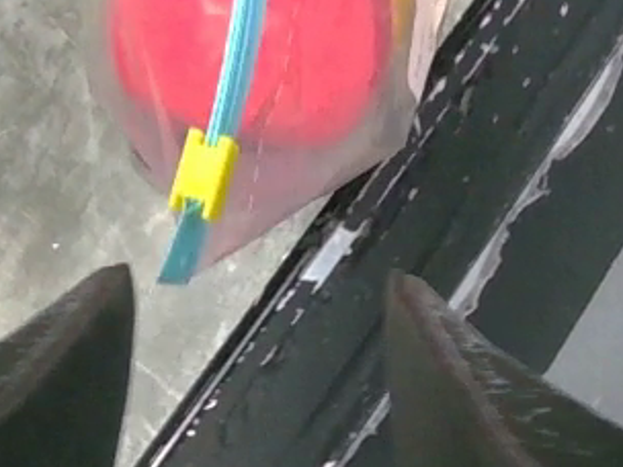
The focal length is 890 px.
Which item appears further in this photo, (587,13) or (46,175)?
(587,13)

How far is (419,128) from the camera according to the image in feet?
1.308

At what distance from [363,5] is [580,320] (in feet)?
0.745

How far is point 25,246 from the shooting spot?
0.363 metres

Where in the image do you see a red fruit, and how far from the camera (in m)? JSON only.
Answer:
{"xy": [333, 23], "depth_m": 0.231}

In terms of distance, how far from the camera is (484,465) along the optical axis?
3.05 inches

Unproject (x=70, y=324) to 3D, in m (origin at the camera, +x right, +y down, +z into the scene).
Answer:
(-0.031, 0.012, 0.113)

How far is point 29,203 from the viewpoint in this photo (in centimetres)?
36.3

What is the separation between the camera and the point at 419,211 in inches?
15.67

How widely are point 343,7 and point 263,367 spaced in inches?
7.51

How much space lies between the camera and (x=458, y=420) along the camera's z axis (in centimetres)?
8.9

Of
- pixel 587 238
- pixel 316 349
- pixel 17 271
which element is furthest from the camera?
pixel 587 238

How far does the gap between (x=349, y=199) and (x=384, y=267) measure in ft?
0.110

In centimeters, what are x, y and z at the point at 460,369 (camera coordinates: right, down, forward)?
(1.7, 1.5, 10.0)

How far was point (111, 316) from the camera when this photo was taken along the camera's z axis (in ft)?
0.422

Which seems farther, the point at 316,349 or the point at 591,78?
the point at 591,78

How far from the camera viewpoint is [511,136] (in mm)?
408
